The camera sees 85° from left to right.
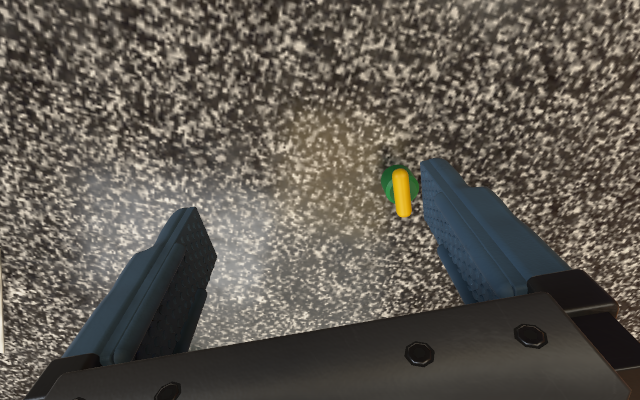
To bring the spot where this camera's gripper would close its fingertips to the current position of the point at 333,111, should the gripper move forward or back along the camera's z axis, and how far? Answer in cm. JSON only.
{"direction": "forward", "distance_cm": 24.7}

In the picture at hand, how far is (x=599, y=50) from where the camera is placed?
38.0cm

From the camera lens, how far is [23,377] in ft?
1.95

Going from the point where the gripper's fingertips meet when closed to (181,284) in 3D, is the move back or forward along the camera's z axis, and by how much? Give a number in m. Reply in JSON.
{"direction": "back", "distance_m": 0.029}

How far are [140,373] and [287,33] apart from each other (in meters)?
0.36

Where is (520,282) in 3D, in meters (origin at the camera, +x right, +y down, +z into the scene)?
(0.045, 0.019, 0.079)

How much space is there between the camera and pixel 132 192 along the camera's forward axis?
438 mm

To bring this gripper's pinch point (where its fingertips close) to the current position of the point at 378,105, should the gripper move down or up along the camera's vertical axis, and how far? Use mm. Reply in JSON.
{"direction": "up", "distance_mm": 112}

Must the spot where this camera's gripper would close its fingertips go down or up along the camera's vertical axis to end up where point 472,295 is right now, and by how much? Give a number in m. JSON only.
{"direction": "down", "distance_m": 0.024}

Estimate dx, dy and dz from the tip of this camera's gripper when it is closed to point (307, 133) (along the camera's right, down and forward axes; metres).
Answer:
(-0.011, -0.083, 0.258)

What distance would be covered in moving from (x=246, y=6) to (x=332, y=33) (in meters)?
0.09

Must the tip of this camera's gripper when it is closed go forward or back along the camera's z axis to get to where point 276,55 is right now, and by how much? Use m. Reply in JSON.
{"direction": "forward", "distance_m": 0.216}

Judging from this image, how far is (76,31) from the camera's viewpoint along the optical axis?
0.35 metres

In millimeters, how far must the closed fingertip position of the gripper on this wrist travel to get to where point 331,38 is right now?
272

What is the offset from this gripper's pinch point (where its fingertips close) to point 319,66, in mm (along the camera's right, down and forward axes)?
(3, -148, 223)

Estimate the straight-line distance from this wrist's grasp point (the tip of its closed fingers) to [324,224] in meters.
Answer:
0.32

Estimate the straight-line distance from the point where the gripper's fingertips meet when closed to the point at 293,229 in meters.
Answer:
0.33

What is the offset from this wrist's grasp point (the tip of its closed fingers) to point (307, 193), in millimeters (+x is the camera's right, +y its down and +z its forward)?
(-13, -13, 296)

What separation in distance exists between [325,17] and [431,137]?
18.0cm

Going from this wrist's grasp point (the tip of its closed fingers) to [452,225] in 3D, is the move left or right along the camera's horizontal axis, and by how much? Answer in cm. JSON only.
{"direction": "right", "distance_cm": 4.3}
